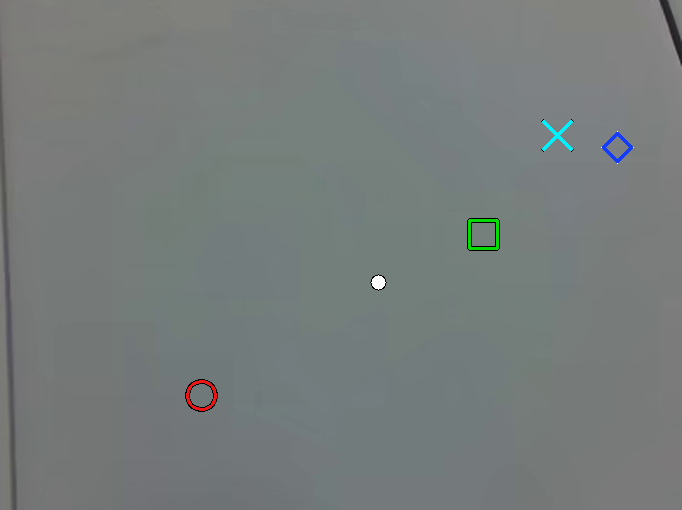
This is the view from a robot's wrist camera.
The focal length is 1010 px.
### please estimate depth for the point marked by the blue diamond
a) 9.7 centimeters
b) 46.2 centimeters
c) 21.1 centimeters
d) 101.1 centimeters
b) 46.2 centimeters

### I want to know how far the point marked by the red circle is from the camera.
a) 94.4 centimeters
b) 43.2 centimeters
b) 43.2 centimeters

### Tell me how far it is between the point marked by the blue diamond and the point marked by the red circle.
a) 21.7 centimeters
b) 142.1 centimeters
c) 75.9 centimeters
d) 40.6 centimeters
a) 21.7 centimeters

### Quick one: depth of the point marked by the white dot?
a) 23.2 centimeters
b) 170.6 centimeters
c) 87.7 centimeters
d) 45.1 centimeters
d) 45.1 centimeters

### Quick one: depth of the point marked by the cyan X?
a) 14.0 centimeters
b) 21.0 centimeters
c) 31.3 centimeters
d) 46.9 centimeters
d) 46.9 centimeters

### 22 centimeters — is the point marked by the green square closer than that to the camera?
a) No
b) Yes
a) No

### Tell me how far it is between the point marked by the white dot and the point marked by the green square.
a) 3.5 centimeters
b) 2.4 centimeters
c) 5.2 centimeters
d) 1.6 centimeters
c) 5.2 centimeters

